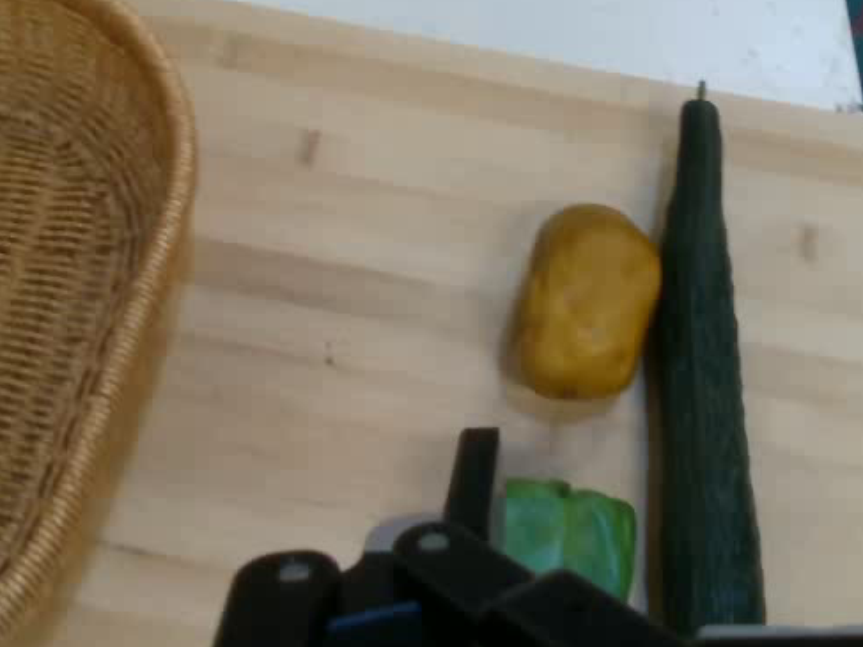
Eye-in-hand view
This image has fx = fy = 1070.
With a gradient filter shading the upper part of the frame, which of the cucumber or the pepper at pixel <573, 532> receives heavier shading? -> the cucumber
Would a gripper moving from the cucumber to the pepper at pixel <573, 532> need to go rightward in the frame? -> no
Is the pixel column number of the potato lower than that of the image's centre column? -> no
If my eyes are on the pepper at pixel <573, 532> and I'm where the camera is, should I glance right or left to spot the cucumber? -> right
